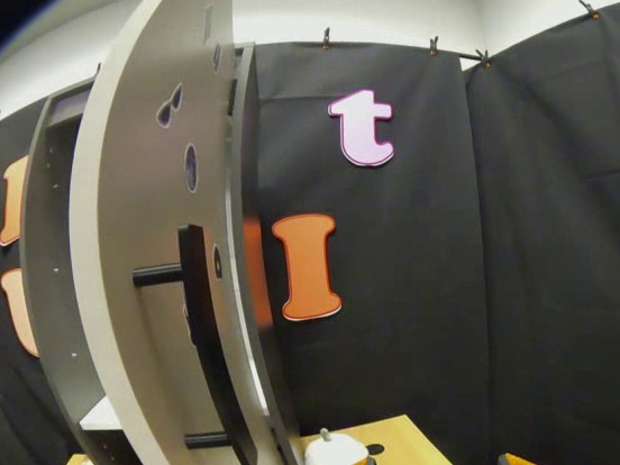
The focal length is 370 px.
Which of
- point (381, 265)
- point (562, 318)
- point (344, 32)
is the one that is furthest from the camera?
point (344, 32)

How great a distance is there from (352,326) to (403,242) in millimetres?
112

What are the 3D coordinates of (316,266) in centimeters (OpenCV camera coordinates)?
(0.6, 3.7, 35.0)

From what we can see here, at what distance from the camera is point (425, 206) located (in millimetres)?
371

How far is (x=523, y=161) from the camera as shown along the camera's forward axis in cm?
32.2

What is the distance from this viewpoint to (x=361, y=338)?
1.142 feet

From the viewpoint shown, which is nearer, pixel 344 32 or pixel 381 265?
pixel 381 265

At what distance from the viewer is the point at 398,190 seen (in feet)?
1.22

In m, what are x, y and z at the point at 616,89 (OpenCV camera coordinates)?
(0.241, -0.165, 0.208)

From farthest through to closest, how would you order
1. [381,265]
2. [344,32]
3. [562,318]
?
[344,32]
[381,265]
[562,318]

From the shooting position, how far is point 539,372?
0.28 metres

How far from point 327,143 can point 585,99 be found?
258mm

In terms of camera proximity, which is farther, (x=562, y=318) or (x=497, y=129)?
(x=497, y=129)

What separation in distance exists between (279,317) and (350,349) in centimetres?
8.3

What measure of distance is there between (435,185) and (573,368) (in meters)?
0.26

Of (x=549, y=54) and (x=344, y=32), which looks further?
(x=344, y=32)

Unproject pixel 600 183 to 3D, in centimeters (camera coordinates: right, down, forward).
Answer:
(23.6, -6.1, 23.0)

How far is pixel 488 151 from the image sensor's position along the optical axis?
37.2cm

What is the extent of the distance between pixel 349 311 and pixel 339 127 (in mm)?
217

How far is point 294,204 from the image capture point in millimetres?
355

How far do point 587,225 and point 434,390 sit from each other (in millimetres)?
262

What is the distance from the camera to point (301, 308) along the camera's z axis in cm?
34.5

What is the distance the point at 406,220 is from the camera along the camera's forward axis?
367mm
